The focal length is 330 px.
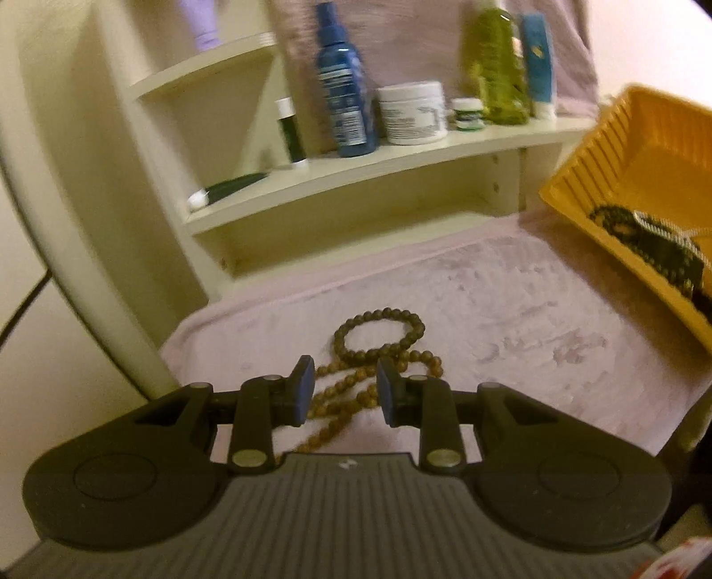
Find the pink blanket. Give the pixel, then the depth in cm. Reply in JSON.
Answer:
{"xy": [512, 312], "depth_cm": 22.4}

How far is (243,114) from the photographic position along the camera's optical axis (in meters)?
0.300

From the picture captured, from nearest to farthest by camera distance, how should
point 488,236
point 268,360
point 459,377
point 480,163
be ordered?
point 459,377, point 268,360, point 488,236, point 480,163

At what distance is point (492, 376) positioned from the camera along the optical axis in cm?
18.6

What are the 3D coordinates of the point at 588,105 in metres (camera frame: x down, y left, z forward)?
(-0.254, -0.341, 0.328)

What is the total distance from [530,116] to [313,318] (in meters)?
0.352

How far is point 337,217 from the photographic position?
385 mm

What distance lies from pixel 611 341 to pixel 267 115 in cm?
36.6

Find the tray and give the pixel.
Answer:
[623,147]

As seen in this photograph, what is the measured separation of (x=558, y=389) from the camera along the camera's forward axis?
0.163 metres

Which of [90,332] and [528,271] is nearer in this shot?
[528,271]

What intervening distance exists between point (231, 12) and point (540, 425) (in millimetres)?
386

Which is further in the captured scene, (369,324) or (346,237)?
(346,237)

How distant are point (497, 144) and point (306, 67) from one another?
0.198 metres

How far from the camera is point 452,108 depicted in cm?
32.1

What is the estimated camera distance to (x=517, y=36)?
0.805 ft

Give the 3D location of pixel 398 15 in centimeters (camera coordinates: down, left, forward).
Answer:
(-27.3, -5.1, 25.3)

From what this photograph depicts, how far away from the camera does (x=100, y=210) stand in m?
0.309

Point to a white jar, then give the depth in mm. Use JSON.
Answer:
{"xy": [414, 116], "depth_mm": 270}

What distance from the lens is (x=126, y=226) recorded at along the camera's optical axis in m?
0.332

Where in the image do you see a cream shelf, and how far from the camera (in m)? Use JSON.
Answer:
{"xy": [400, 165], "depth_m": 0.271}

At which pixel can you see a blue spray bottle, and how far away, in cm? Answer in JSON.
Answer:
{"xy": [343, 89], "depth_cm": 25.4}
